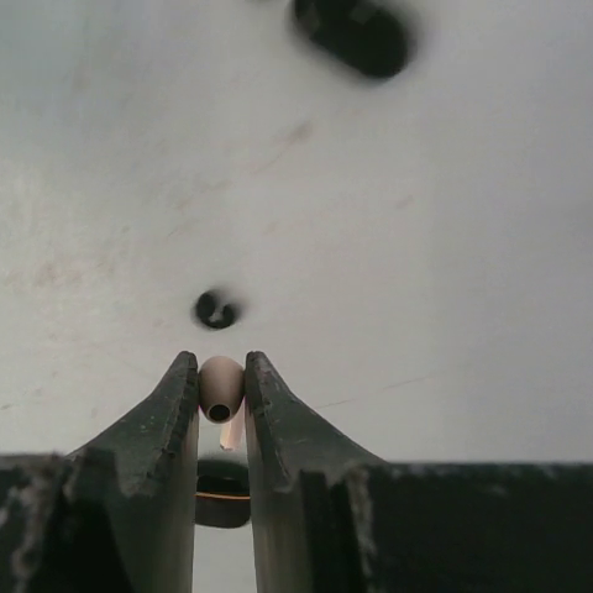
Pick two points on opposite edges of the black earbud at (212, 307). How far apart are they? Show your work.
True size ≈ 2.6 cm
Opposite edges: (199, 296), (232, 324)
Apparent size = √((232 − 199)² + (324 − 296)²) = 43 px
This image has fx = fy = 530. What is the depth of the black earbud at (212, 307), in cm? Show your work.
Distance from the camera = focal length × true size ÷ apparent size = 530 × 2.6 ÷ 43 = 32.0 cm
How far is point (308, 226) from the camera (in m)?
0.312
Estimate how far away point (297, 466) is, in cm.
7.2
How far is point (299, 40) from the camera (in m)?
0.284
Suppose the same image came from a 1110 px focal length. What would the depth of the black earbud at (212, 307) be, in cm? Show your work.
Distance from the camera = focal length × true size ÷ apparent size = 1110 × 2.6 ÷ 43 = 67.1 cm
